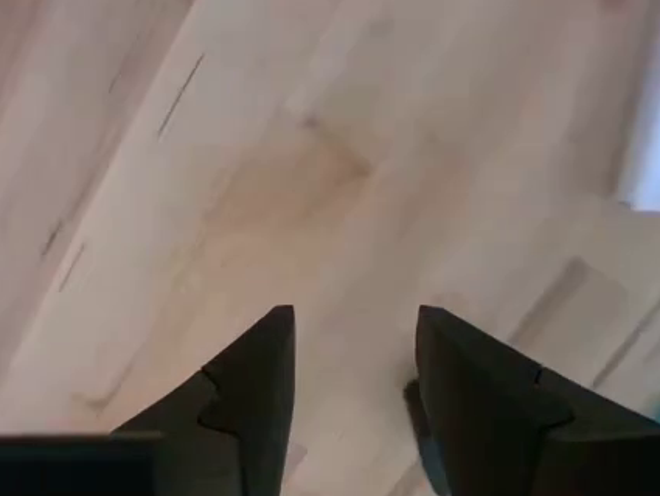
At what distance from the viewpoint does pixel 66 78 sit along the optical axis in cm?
18.5

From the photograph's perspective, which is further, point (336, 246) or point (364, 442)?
point (364, 442)

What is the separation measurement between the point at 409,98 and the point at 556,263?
0.090 metres

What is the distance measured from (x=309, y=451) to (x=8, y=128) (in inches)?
7.21

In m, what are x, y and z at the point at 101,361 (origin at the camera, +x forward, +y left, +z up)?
(0.216, 0.099, -0.049)

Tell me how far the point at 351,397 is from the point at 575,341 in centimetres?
9.8

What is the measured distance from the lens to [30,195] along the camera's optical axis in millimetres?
196

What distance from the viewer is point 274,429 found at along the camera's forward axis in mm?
80

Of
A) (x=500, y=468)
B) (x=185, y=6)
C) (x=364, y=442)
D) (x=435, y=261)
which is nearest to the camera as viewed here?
(x=500, y=468)

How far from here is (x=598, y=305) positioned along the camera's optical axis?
213 mm

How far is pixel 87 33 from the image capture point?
18.2 centimetres

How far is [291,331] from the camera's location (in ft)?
0.314

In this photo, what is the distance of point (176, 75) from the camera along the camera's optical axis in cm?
18.7

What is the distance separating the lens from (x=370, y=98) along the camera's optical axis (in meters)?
0.190

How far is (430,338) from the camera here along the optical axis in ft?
0.304

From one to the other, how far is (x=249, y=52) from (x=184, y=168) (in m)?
0.050

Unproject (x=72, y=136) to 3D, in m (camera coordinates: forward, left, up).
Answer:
(0.191, 0.098, 0.043)

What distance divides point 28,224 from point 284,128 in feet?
0.361

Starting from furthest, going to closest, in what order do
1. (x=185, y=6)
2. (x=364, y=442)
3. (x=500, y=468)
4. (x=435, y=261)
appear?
1. (x=364, y=442)
2. (x=435, y=261)
3. (x=185, y=6)
4. (x=500, y=468)

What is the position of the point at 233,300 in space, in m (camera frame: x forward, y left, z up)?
(0.210, 0.040, -0.022)

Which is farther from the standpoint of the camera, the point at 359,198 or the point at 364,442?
the point at 364,442

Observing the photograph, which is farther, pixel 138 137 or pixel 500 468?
pixel 138 137
